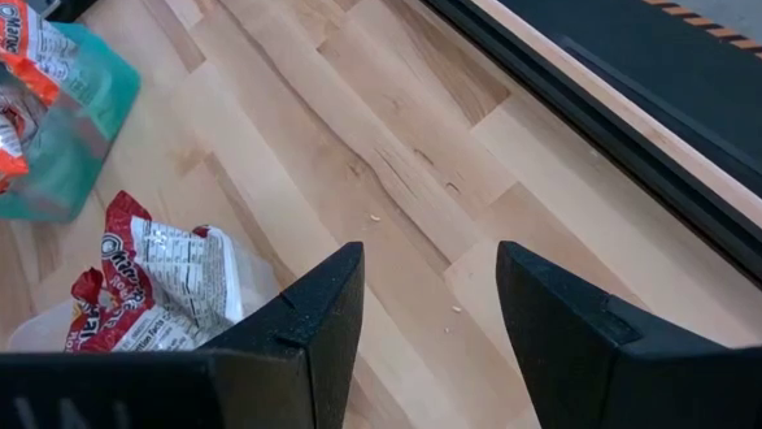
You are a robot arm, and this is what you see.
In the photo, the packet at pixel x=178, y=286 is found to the left of the gripper.
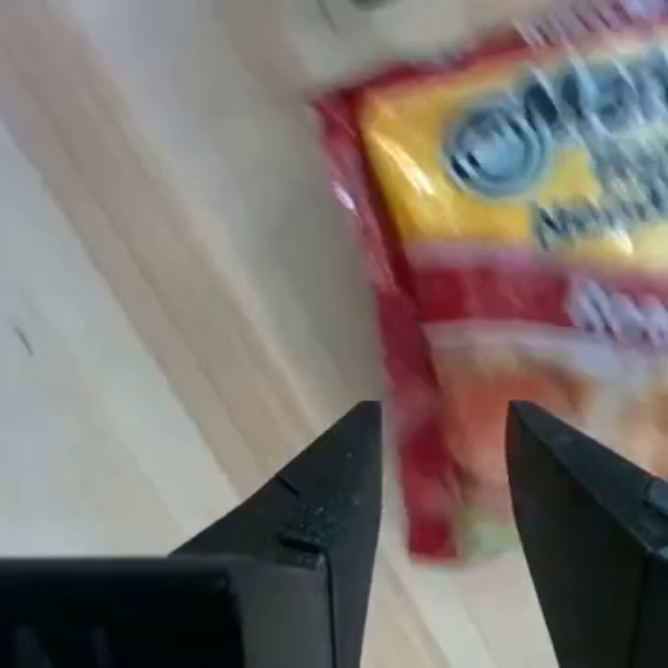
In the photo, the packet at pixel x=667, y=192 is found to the right of the gripper.
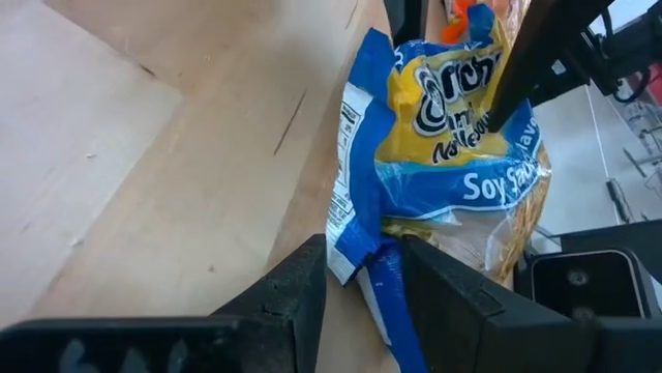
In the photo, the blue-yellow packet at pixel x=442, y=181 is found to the right of the gripper.
